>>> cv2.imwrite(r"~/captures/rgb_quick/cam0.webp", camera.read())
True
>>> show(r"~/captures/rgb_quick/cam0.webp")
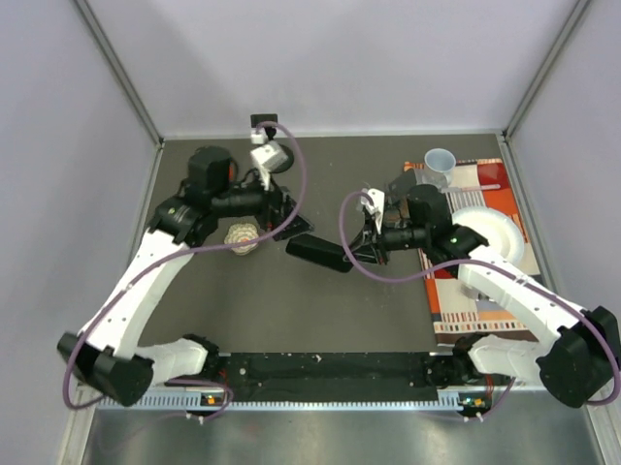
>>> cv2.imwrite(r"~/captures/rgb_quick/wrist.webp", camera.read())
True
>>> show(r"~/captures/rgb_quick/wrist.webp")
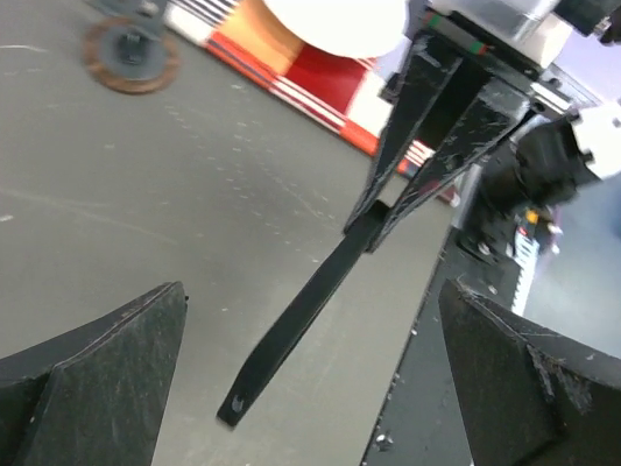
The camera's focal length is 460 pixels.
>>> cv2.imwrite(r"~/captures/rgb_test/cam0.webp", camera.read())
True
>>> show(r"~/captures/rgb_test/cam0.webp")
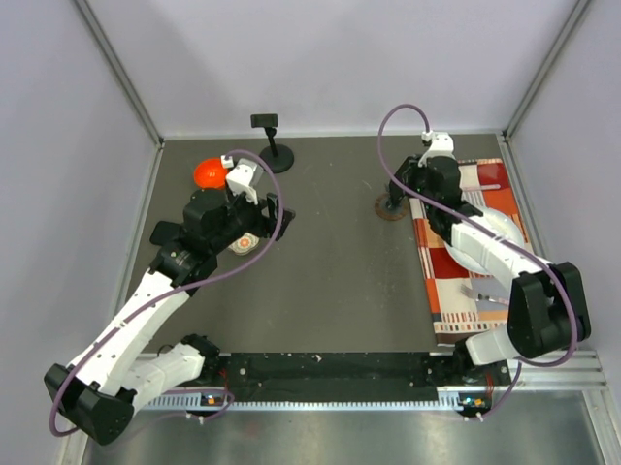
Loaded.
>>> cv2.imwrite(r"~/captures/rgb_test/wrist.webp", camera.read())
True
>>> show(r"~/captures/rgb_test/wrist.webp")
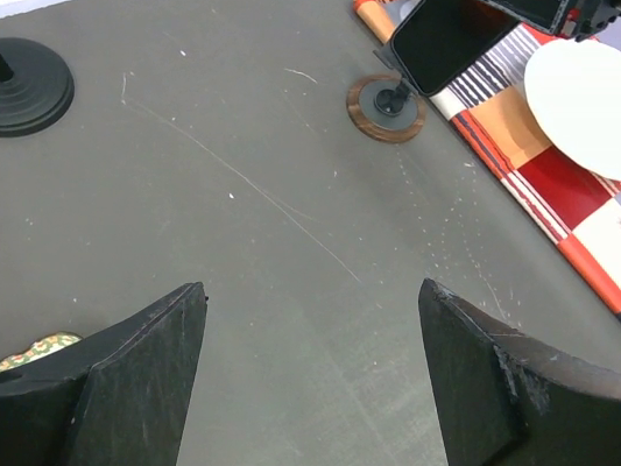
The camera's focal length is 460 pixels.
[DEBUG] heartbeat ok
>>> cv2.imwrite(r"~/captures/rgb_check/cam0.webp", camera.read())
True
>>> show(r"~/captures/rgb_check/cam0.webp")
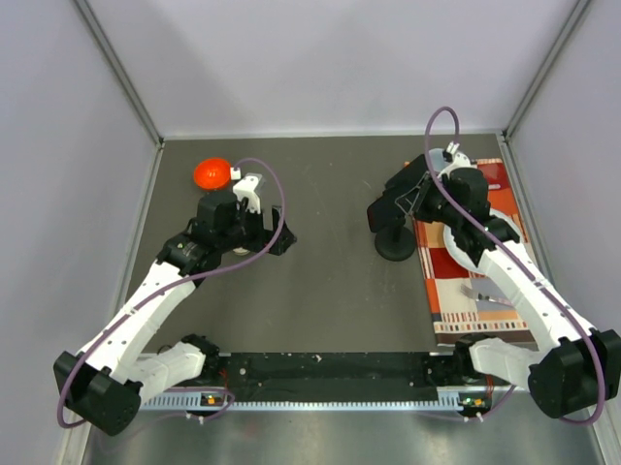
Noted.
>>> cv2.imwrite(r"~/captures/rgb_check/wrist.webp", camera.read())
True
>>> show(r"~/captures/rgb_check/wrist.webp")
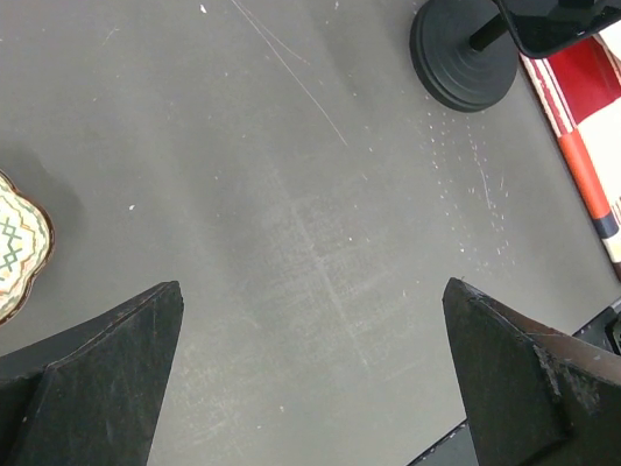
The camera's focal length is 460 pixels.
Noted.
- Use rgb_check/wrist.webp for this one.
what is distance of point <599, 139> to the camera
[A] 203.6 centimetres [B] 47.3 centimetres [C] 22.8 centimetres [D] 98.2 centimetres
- [B] 47.3 centimetres
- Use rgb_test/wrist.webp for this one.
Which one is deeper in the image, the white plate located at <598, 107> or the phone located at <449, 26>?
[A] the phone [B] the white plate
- [B] the white plate
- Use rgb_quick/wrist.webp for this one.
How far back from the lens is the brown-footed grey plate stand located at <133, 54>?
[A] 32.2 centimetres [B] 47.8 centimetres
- [B] 47.8 centimetres
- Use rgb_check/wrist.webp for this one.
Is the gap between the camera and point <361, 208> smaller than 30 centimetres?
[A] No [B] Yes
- [A] No
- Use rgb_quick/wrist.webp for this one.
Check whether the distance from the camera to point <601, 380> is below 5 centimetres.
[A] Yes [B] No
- [B] No
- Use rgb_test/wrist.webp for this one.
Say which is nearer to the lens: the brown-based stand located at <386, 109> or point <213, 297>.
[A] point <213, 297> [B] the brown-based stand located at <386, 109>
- [A] point <213, 297>
